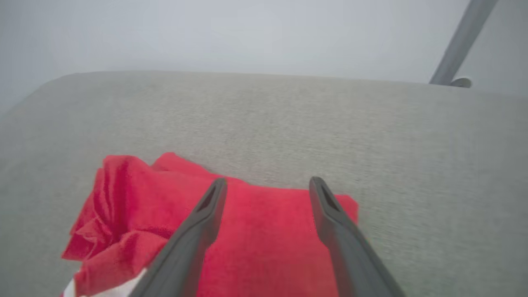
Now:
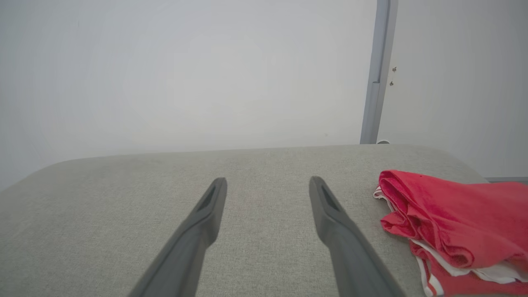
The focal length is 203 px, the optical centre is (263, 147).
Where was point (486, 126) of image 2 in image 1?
out of view
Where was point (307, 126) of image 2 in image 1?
[358, 45]
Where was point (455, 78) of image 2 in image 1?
out of view
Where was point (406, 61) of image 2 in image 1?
out of view
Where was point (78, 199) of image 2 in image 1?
[63, 133]
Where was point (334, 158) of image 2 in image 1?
[395, 108]
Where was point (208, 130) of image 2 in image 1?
[223, 42]
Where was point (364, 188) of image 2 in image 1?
[437, 172]
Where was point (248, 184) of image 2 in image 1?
[260, 140]
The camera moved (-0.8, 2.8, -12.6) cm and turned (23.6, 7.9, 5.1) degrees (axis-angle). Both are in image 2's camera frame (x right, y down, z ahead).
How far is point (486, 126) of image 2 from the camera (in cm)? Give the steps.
Same point in image 1: out of view, so can't triangulate
Estimated depth ≈ 66.6 cm
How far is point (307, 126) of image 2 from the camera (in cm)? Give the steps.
Same point in image 1: (358, 45)
Lens distortion: small
Corrected for the turn = (358, 45) rotated by (-23.6, -7.9, -5.1) degrees = (313, 133)
Shift in y = 133 - 126 = 7 px, too small to triangulate
Estimated depth ≈ 66.0 cm
